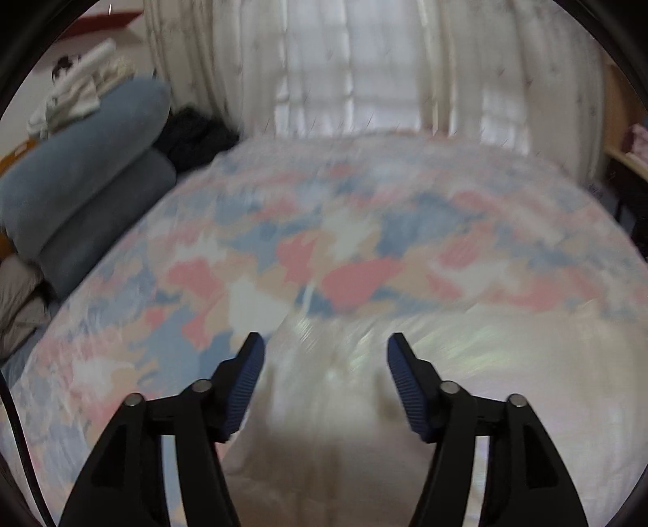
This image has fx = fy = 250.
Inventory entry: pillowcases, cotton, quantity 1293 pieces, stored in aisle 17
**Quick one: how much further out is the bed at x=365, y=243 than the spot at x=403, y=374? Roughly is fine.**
Roughly 266 mm

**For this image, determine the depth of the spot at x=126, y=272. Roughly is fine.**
Roughly 378 mm

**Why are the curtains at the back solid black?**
They aren't black; the curtains at the back are a pale, whitish colour.

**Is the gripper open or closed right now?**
The gripper is open, with a clear gap between its two fingers.

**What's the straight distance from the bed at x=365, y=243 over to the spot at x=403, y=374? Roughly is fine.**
Roughly 281 mm

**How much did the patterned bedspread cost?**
Can't tell from a photo.

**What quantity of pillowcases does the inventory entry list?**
The entry lists 1293 pieces.

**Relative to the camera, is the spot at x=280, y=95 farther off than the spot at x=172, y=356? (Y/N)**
Y

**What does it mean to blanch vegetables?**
Boil them briefly, then cool them in ice water.

